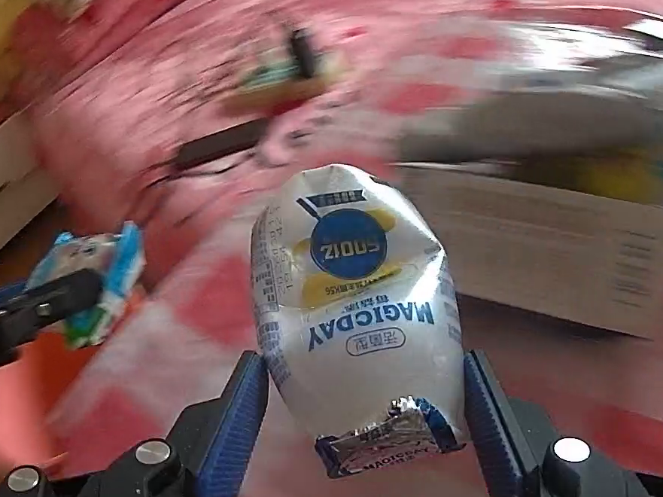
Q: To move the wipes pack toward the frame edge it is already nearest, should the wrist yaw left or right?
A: right
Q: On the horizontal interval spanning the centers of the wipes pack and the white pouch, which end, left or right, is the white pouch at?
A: right
